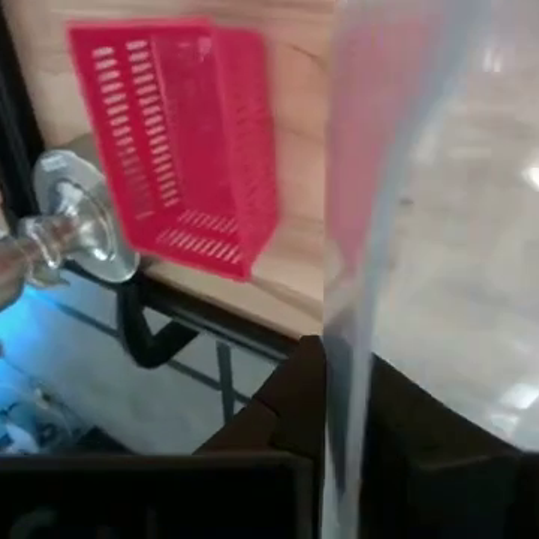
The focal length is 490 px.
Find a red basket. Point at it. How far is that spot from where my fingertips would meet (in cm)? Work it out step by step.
Where the fingertips would meet: at (325, 359), depth ≈ 11.0 cm
Red basket: at (174, 84), depth ≈ 33.2 cm
Ahead = object depth - fingertip depth = 33.2 - 11.0 = 22.2 cm
Right of the fingertips ≈ -8.3 cm
Down from the fingertips ≈ -15.0 cm
Straight-line distance = √(ahead² + right² + down²) = √(22.2² + (-8.3)² + (-15.0)²) = 28.0 cm
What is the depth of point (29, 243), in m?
0.38
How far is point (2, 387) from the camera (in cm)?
405.8
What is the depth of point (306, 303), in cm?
37.8
